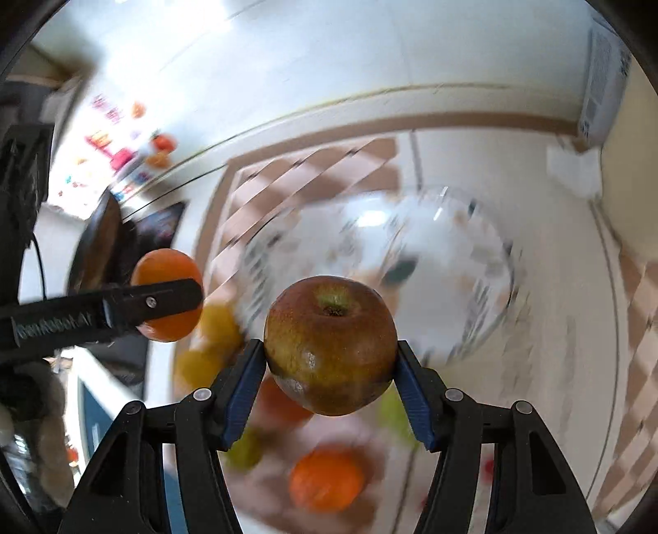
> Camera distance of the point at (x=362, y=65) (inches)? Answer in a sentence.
Its depth is about 9.4 inches.
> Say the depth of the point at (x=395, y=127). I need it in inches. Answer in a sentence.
It's 11.8 inches away.
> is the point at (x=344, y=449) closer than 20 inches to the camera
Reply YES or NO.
YES
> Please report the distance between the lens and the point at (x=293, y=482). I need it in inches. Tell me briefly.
Roughly 6.7 inches.
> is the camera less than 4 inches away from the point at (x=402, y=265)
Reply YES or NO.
NO
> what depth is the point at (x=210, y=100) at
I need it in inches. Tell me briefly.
11.5 inches.
